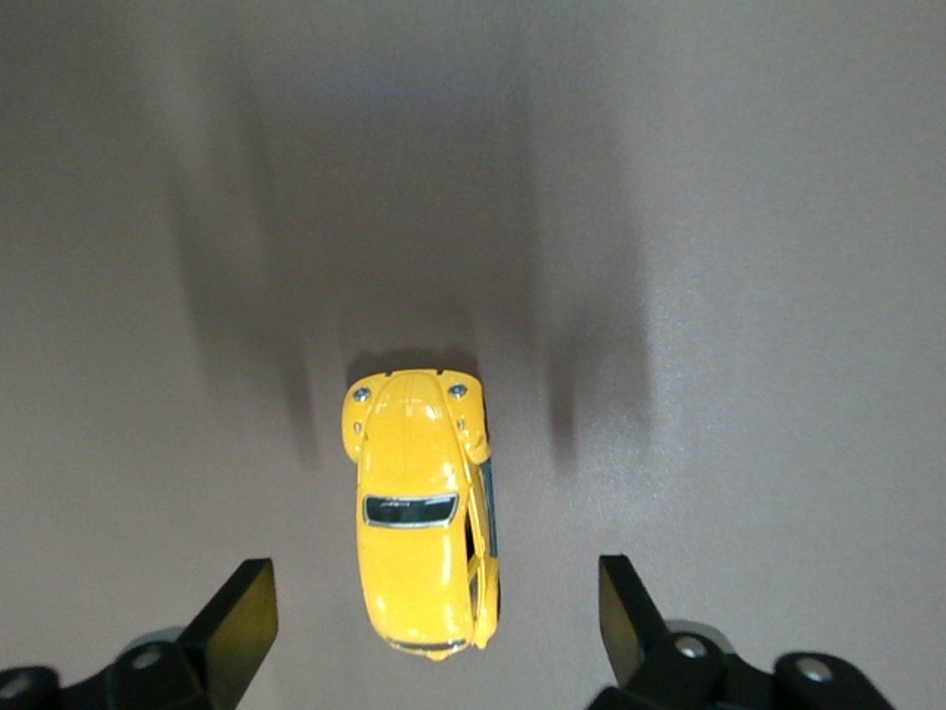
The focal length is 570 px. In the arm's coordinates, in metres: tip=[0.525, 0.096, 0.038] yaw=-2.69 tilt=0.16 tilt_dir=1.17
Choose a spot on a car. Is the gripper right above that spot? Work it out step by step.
Car: at (426, 512)
Going straight down, the gripper lands at: (439, 565)
Error right in the image ≈ -0.003 m
Error up in the image ≈ 0.016 m
Image right, in the arm's axes = (cos(yaw), sin(yaw)) = (cos(-2.69), sin(-2.69)) = (-0.900, -0.436)
Image up, in the arm's axes = (-sin(yaw), cos(yaw)) = (0.436, -0.900)
Move = error right · image right + error up · image up = -0.003 · (-0.900, -0.436) + 0.016 · (0.436, -0.900) = (0.010, -0.013) m
New position = tip + move = (0.525, 0.096) + (0.010, -0.013) = (0.535, 0.083) m
Length of the move = √(0.010² + (-0.013)²) = 0.016 m
Lined up (within 0.02 m)? 0.016 < 0.02, so yes
